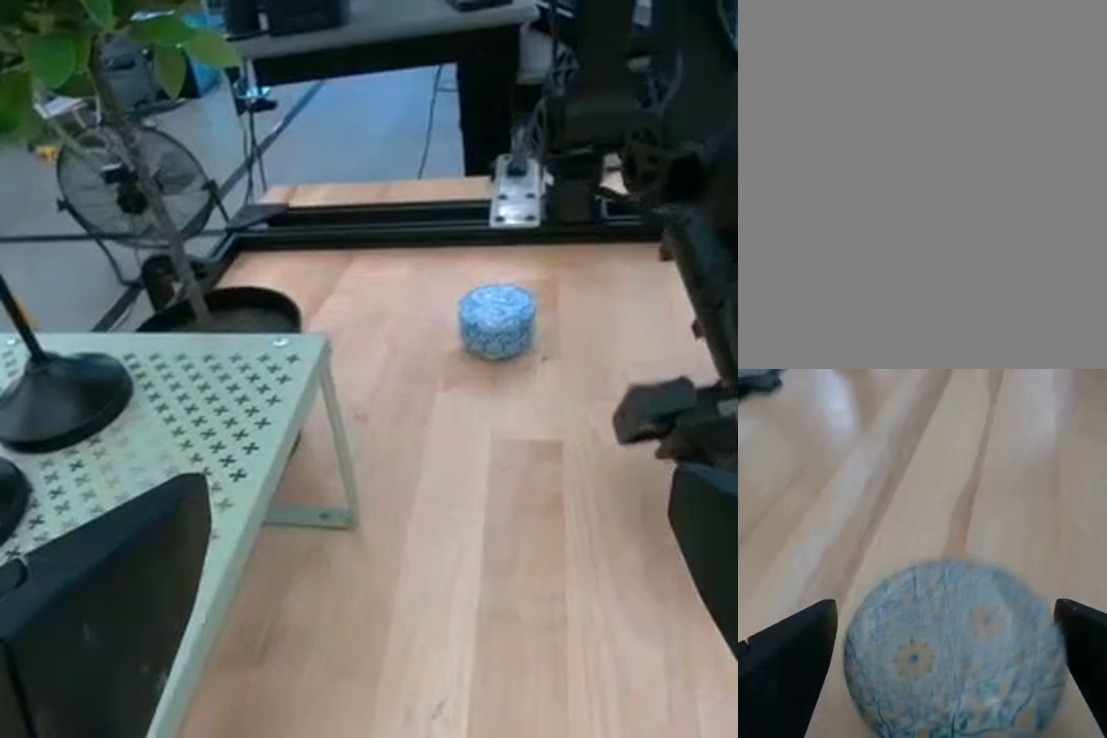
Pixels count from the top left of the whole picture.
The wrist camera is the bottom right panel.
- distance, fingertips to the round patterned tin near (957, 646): 1.0 inches
